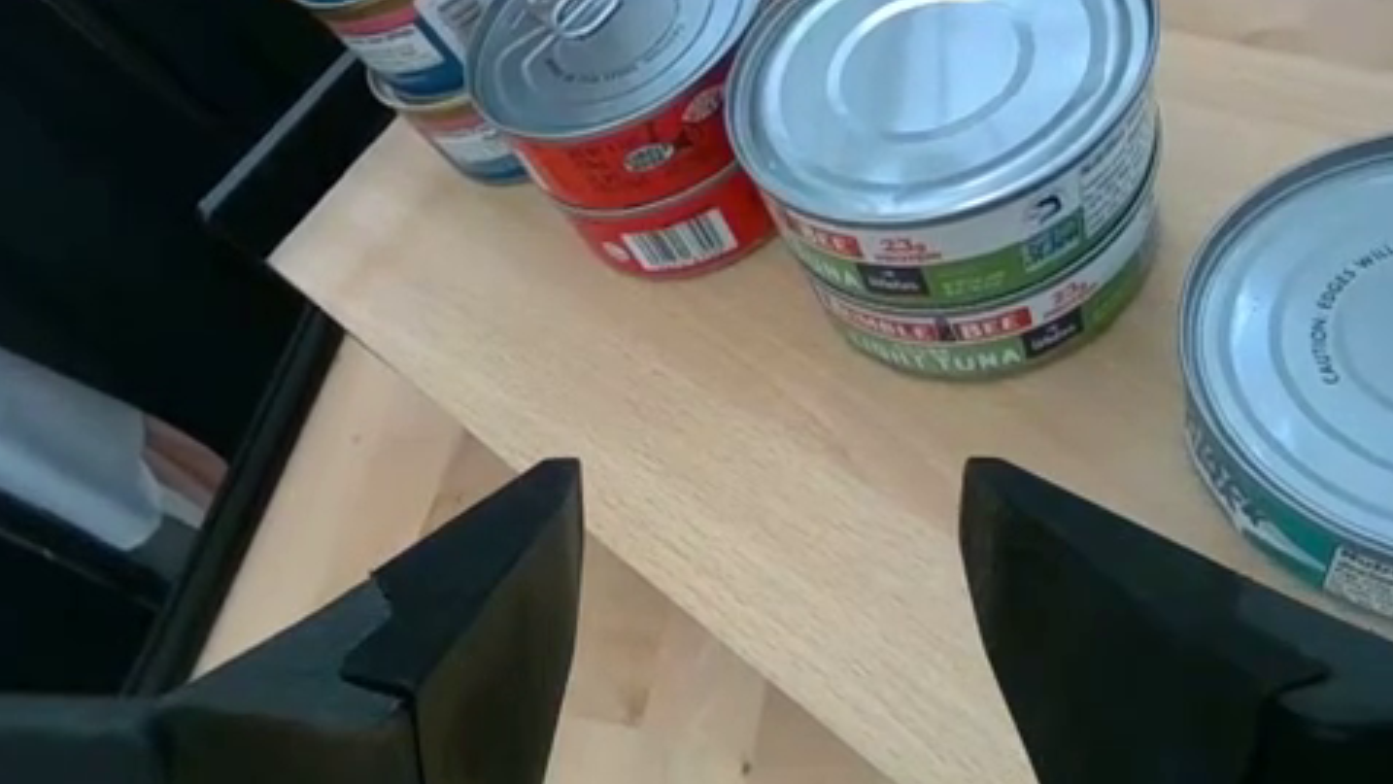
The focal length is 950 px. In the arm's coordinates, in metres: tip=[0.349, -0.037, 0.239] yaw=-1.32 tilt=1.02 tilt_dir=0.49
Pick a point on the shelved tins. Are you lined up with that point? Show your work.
Shelved tins: at (963, 138)
Going straight down, the gripper lands at: (922, 734)
Offset right in the picture ≈ 0.033 m
Offset up in the picture ≈ 0.091 m
Picture right, in the arm's axes = (cos(yaw), sin(yaw)) = (cos(-1.32), sin(-1.32)) = (0.248, -0.969)
Picture up, in the arm's axes = (-sin(yaw), cos(yaw)) = (0.969, 0.248)
Move = offset right × picture right + offset up × picture up = 0.033 × (0.248, -0.969) + 0.091 × (0.969, 0.248) = (0.096, -0.009) m
Goal = tip + move = (0.349, -0.037) + (0.096, -0.009) = (0.445, -0.046) m
Length of the move = √(0.096² + (-0.009)²) = 0.096 m
Lined up (within 0.02 m)? 0.096 ≥ 0.02, so no
